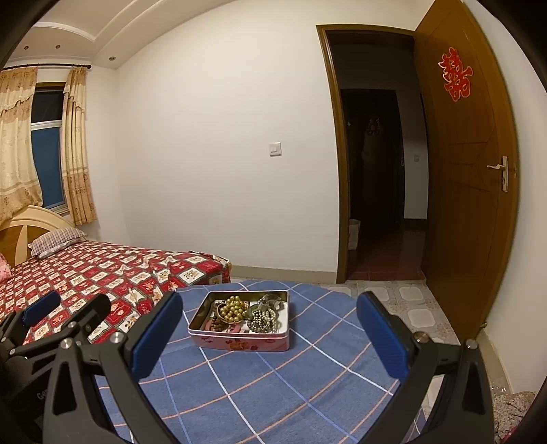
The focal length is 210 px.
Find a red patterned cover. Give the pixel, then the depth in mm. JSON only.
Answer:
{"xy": [103, 273], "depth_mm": 722}

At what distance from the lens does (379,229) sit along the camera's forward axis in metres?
2.769

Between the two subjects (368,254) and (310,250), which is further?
(368,254)

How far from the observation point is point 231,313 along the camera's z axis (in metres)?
0.441

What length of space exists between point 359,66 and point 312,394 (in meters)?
3.579

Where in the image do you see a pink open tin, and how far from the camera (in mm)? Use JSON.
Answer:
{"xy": [239, 342], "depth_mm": 349}

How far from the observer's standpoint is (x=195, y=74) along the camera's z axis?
1380 millimetres

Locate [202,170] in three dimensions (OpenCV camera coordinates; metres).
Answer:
(-0.543, -0.526, 1.640)

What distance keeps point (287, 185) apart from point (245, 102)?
728mm

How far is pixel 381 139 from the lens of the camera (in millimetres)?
2454

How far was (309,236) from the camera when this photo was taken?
5.129ft

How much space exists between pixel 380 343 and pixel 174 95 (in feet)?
7.026

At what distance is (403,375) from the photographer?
0.055m

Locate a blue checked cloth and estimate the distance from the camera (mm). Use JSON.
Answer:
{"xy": [274, 379], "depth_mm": 288}

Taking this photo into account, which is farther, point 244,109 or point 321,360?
point 244,109

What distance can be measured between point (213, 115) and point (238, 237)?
1049 millimetres

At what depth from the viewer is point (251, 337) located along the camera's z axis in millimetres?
344

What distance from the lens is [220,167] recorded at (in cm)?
159.0

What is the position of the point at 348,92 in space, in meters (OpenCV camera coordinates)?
(1.176, -2.043, 2.360)

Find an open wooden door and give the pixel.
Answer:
[468,171]

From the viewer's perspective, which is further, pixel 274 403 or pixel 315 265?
pixel 315 265
